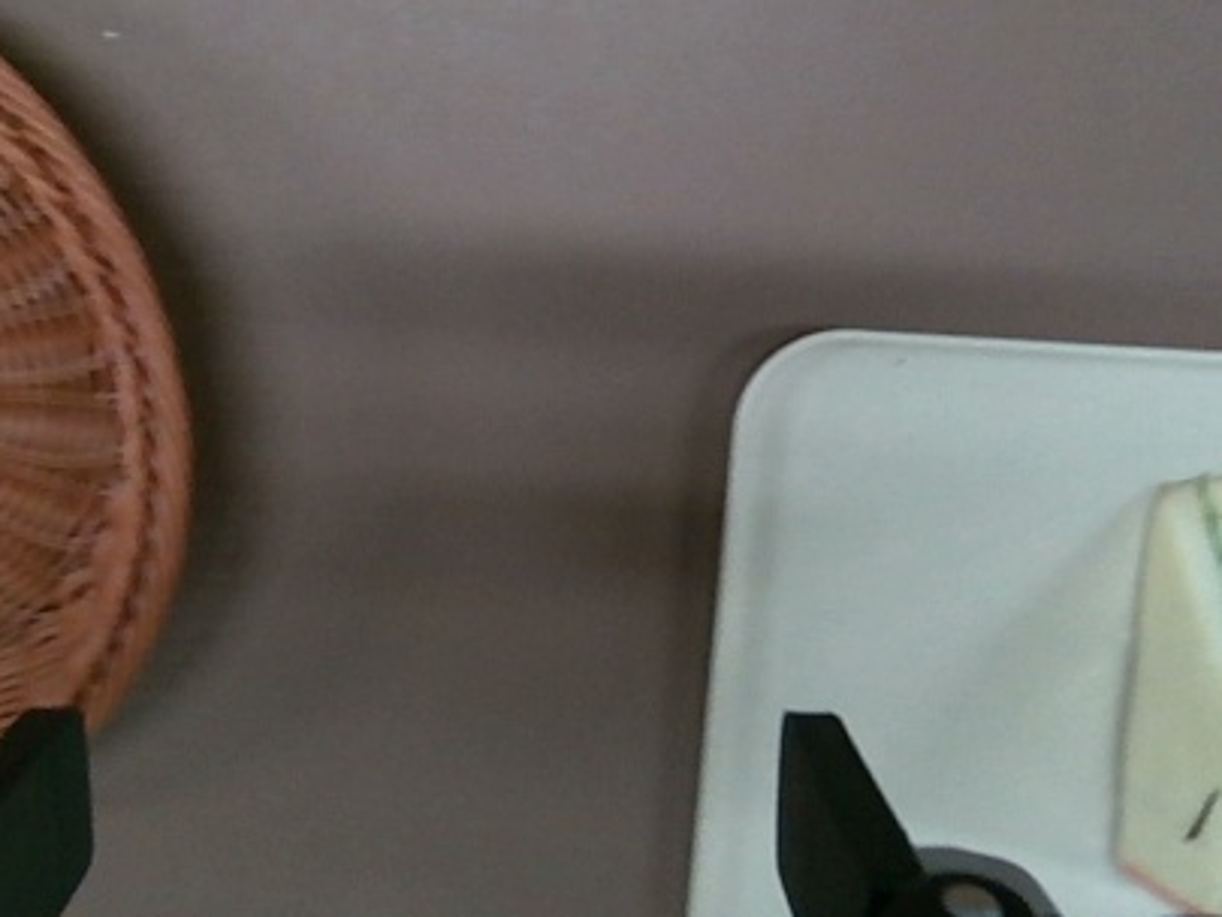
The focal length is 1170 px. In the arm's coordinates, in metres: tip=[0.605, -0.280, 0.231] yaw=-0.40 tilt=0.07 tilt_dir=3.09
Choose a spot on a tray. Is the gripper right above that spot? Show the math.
Tray: pixel (885, 607)
Where the gripper would land: (536, 378)
Offset right in the picture ≈ 0.117 m
Offset up in the picture ≈ -0.080 m
Picture right, in the arm's axes = (cos(yaw), sin(yaw)) = (cos(-0.40), sin(-0.40)) = (0.921, -0.389)
Picture up, in the arm's axes = (-sin(yaw), cos(yaw)) = (0.389, 0.921)
Move = offset right × picture right + offset up × picture up = 0.117 × (0.921, -0.389) + (-0.080) × (0.389, 0.921) = (0.077, -0.119) m
Goal = tip + move = (0.605, -0.280) + (0.077, -0.119) = (0.682, -0.399) m
Distance to move = √(0.077² + (-0.119)²) = 0.142 m
Lined up (within 0.02 m)? 0.142 ≥ 0.02, so no
